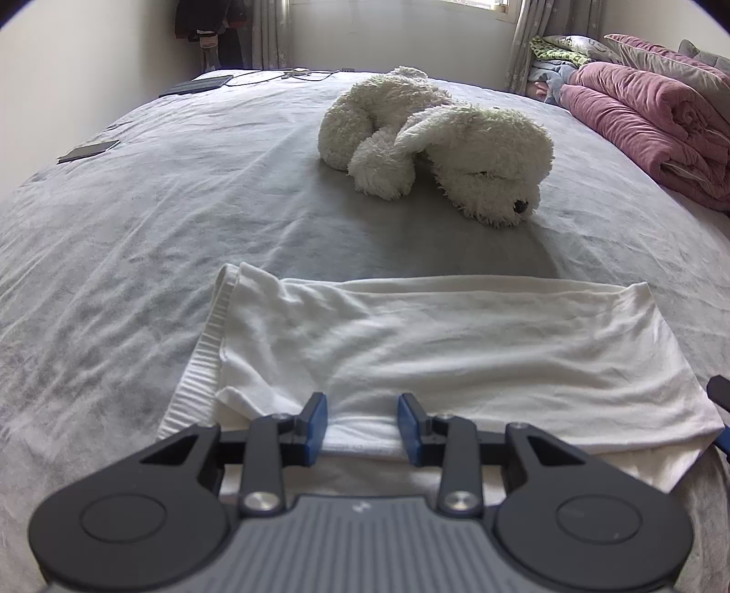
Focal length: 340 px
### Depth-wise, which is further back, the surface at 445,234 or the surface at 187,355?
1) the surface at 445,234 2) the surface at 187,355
1

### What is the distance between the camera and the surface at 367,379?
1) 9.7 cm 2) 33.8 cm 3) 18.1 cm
3

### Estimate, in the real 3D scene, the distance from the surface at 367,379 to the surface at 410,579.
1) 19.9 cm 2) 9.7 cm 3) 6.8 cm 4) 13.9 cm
4

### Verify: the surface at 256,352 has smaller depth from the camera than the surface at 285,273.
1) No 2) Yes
2

